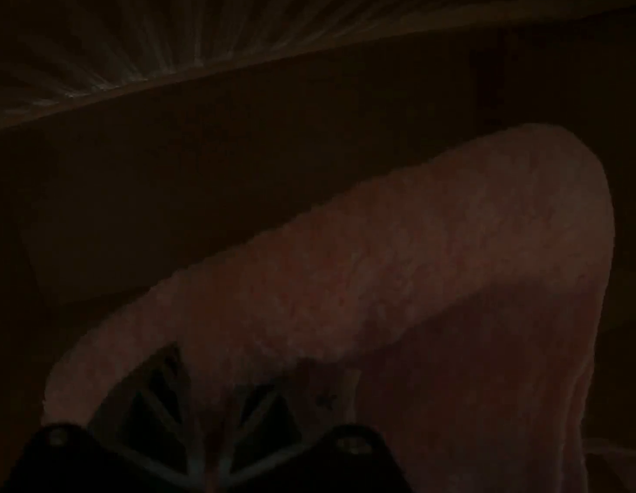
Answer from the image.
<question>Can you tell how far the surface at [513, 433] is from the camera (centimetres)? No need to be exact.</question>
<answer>About 13 centimetres.</answer>
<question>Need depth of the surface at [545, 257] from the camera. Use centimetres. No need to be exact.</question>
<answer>About 12 centimetres.</answer>
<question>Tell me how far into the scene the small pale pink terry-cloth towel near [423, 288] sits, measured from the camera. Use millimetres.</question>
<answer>About 112 millimetres.</answer>
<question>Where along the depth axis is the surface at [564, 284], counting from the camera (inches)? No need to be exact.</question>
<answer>About 5 inches.</answer>
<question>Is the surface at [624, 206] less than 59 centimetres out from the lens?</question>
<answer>Yes.</answer>
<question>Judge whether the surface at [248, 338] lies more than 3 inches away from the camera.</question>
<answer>Yes.</answer>
